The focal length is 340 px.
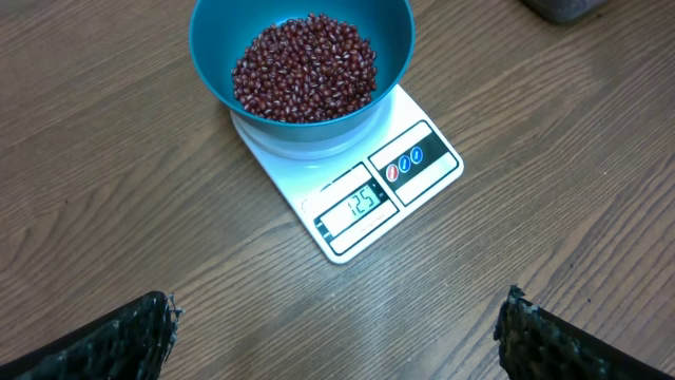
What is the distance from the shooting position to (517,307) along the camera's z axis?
0.089 meters

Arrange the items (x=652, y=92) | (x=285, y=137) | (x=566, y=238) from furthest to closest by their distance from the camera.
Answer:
(x=652, y=92), (x=566, y=238), (x=285, y=137)

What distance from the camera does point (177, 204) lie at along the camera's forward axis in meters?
0.314

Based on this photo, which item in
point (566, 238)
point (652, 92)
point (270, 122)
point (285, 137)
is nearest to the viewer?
point (270, 122)

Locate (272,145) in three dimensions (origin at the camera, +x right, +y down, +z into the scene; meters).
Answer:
(-0.057, -0.039, 0.292)

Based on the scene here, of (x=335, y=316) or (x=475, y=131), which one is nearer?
(x=335, y=316)

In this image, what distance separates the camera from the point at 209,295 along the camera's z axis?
0.289 meters

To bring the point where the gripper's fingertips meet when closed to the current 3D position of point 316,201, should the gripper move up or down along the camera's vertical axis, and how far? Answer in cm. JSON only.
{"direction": "up", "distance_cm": 2.5}

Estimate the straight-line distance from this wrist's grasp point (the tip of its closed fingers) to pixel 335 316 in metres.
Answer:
0.203

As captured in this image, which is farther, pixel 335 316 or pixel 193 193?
pixel 193 193

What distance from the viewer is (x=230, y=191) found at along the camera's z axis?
1.045 ft

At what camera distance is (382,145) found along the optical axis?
1.023 feet

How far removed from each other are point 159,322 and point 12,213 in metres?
0.333

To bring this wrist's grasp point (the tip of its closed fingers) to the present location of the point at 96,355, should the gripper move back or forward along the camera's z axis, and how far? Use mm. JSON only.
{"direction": "back", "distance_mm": 28}

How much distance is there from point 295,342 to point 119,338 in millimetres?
224

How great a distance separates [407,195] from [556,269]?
0.484ft

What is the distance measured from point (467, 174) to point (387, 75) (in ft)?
0.400

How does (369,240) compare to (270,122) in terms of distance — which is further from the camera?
(369,240)

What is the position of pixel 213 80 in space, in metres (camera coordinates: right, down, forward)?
(-0.095, -0.083, 0.257)

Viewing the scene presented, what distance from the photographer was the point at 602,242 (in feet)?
1.016

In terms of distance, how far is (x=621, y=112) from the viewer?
1.155 feet

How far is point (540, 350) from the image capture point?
78 millimetres

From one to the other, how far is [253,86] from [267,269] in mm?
158

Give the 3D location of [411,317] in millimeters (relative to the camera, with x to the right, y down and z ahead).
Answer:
(61, 106, 287)

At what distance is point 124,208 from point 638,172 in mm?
491

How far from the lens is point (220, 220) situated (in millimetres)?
310

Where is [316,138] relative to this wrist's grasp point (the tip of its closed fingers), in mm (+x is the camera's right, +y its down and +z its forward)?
(-17, -76, 181)
